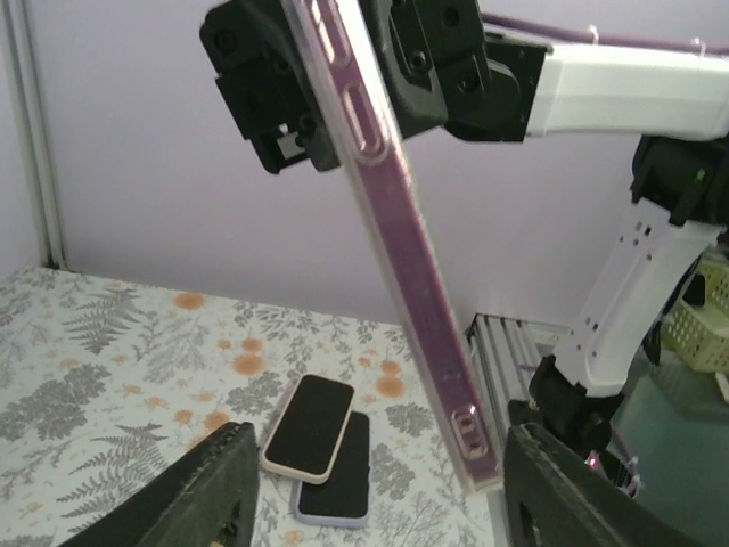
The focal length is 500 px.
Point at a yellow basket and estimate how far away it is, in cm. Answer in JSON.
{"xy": [714, 350], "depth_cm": 79.0}
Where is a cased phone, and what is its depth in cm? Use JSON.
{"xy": [299, 452], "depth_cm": 53.1}
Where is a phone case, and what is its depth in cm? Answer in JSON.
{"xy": [369, 141], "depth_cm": 8.5}
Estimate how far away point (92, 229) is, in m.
0.804
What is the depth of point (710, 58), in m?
0.347
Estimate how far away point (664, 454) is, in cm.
64.3
